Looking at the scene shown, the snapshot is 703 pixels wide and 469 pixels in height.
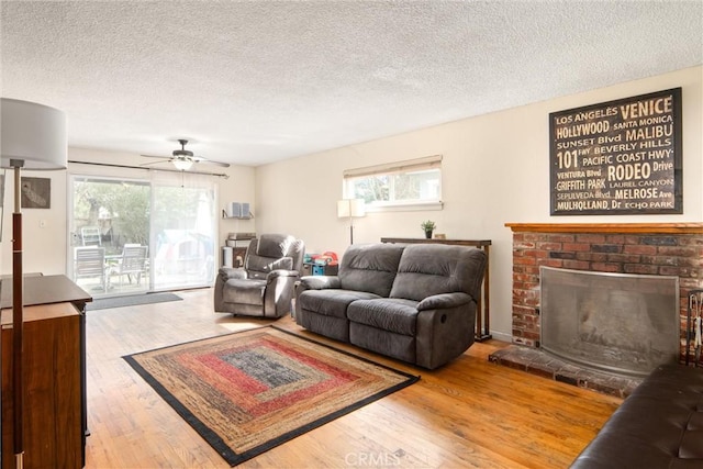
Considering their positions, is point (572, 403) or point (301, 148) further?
point (301, 148)

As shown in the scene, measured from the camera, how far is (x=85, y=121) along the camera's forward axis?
4.15 metres

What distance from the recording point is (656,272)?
8.89ft

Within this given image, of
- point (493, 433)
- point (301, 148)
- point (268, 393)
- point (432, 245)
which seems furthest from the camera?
point (301, 148)

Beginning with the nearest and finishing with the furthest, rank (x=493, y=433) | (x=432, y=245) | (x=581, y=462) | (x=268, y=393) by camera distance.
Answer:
1. (x=581, y=462)
2. (x=493, y=433)
3. (x=268, y=393)
4. (x=432, y=245)

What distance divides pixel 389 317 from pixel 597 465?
189cm

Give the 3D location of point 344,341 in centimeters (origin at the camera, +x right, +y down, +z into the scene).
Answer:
(-7, 100, 352)

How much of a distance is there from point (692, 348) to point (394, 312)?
6.70 ft

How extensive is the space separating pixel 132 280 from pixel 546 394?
239 inches

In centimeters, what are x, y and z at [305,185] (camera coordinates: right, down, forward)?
(-76, -82, 621)

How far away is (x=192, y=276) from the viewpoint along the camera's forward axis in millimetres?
6664

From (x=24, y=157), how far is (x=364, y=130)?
355 centimetres

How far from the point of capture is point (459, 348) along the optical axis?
10.3ft

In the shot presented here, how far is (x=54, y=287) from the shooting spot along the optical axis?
2293 mm

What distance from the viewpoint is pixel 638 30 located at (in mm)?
2205

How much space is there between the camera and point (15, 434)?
140 centimetres

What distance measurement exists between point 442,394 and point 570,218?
1.96 metres

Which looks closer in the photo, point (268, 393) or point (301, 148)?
point (268, 393)

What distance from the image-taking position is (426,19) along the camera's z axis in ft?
6.88

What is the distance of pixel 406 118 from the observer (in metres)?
4.04

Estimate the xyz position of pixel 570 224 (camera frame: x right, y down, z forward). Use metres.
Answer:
(1.81, -0.08, 3.09)

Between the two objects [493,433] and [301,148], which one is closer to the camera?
[493,433]

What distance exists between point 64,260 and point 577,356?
6.51m
